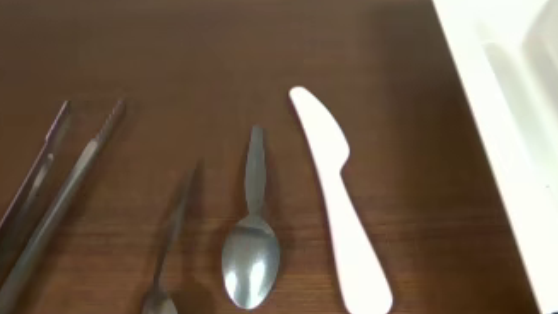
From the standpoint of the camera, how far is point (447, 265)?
26.7 centimetres

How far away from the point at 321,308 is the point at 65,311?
127mm

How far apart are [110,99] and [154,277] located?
167 mm

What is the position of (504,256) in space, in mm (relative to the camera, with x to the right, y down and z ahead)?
(108, 48, 266)

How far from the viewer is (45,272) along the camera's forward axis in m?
0.294

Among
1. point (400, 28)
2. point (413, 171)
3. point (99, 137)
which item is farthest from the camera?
point (400, 28)

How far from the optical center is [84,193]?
333 mm

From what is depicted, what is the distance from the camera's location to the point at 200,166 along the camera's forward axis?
0.337 metres

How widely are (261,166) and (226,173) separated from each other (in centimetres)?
2.2

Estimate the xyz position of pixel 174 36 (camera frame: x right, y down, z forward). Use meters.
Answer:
(-0.085, -0.098, 0.452)

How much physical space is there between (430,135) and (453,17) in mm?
74

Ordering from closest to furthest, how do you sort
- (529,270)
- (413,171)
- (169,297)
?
(529,270)
(169,297)
(413,171)

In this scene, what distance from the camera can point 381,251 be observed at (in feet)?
0.910

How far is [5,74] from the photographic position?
0.443 m

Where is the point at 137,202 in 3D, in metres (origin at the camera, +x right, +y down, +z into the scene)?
(-0.082, 0.026, 0.322)

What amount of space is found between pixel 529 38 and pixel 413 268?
0.206 metres

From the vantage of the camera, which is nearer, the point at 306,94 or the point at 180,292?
the point at 180,292

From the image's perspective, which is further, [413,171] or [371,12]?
[371,12]

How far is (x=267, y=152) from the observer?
13.33 inches

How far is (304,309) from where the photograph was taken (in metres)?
0.260

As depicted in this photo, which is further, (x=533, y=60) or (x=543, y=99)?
(x=533, y=60)

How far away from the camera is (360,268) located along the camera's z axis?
270 millimetres

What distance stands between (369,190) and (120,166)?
0.154 metres
